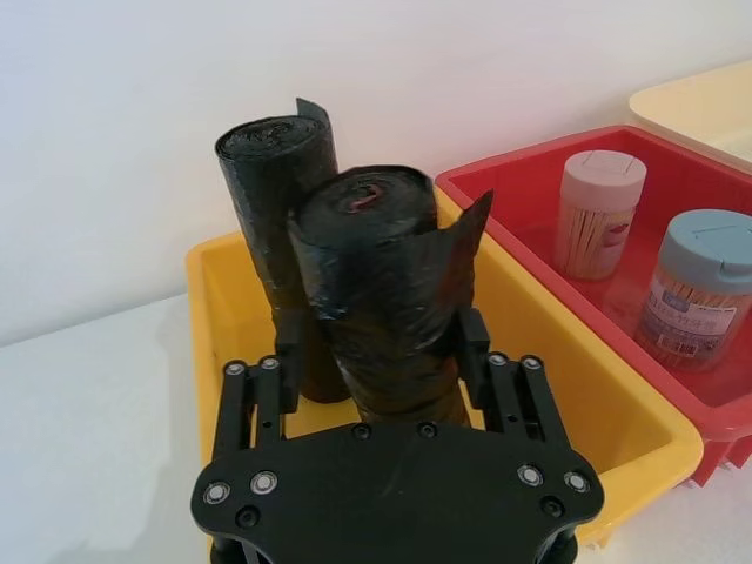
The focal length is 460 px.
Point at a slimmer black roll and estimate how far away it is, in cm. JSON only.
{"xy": [388, 276], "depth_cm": 13.4}
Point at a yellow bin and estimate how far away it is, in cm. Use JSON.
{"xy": [640, 445], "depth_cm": 20.0}
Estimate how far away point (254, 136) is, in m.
0.201
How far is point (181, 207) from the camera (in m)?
0.359
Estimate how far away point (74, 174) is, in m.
0.315
